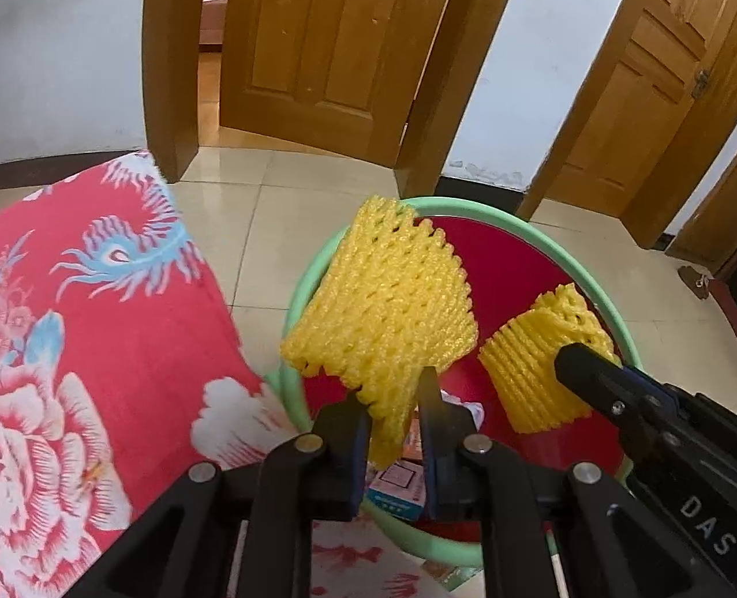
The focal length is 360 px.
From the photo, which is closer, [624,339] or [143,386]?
[143,386]

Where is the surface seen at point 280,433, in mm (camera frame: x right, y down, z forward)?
(-35, 52, 129)

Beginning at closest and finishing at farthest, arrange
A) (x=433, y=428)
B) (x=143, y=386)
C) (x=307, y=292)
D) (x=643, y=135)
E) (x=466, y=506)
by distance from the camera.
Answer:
(x=466, y=506) < (x=433, y=428) < (x=143, y=386) < (x=307, y=292) < (x=643, y=135)

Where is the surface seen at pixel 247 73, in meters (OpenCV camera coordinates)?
(-0.490, -0.861, 1.118)

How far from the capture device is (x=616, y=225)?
152.4cm

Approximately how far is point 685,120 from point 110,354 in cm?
209.3

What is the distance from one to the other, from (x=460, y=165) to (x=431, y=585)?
118.5 centimetres

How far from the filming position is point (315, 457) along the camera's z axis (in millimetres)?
76

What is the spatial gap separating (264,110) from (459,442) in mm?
1454

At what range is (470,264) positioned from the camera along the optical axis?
293 mm

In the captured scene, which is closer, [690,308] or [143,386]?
[143,386]

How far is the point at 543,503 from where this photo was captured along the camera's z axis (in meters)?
0.06

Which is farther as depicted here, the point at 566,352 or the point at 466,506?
the point at 566,352

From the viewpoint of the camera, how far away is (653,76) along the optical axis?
0.92 meters

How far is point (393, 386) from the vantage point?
101mm

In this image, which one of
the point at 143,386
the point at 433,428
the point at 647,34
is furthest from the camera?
the point at 647,34

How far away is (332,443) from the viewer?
0.273 feet

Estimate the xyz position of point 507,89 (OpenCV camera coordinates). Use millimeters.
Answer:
(405, -632, 874)

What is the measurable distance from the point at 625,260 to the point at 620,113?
2.246ft

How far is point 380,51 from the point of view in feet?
3.23

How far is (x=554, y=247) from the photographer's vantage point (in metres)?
0.26

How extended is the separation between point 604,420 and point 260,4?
1451mm

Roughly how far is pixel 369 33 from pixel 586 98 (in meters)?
0.76
